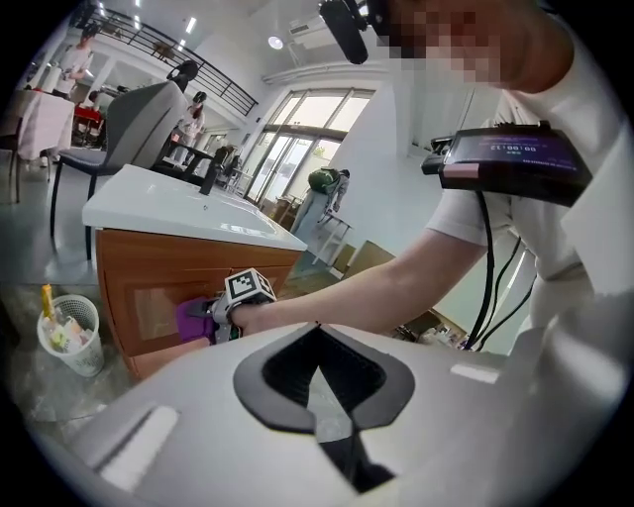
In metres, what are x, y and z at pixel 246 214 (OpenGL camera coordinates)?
(-0.308, 0.159, -0.613)

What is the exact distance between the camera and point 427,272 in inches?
7.68

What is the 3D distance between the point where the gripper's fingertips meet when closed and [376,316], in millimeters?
132

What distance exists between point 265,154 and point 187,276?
5.443 metres

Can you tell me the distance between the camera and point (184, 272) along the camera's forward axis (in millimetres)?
261

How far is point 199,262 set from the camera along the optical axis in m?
0.282

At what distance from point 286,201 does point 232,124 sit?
16.848ft

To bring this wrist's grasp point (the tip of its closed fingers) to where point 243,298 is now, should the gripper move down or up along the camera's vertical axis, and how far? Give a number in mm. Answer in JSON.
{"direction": "down", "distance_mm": 38}

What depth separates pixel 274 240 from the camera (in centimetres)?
45.1

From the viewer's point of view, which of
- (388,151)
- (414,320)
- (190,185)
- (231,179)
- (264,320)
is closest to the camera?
(264,320)

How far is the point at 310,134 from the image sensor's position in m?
3.684

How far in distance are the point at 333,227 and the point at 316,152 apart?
2467 millimetres

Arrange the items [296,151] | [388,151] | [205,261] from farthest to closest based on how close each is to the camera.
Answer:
[296,151], [388,151], [205,261]

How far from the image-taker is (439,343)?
1.838 meters

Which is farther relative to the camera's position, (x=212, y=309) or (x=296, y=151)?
(x=296, y=151)

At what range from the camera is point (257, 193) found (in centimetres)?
448.2

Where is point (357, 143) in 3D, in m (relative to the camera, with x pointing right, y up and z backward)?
(0.896, 2.345, -2.781)

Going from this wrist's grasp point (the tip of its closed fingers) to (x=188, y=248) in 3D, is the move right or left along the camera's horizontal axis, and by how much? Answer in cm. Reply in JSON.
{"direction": "left", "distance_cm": 26.3}

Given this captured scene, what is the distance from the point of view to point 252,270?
303mm

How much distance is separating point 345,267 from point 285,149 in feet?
13.165

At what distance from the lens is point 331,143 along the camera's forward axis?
11.424ft

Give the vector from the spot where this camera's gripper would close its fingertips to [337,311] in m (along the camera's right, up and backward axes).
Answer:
(0.024, -0.040, -0.106)

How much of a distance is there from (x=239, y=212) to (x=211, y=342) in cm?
50.7

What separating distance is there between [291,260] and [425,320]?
1.888 meters

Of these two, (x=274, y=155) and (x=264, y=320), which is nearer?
(x=264, y=320)

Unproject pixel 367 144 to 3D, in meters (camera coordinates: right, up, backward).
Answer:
(1.086, 2.268, -2.690)

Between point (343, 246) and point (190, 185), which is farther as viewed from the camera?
point (343, 246)
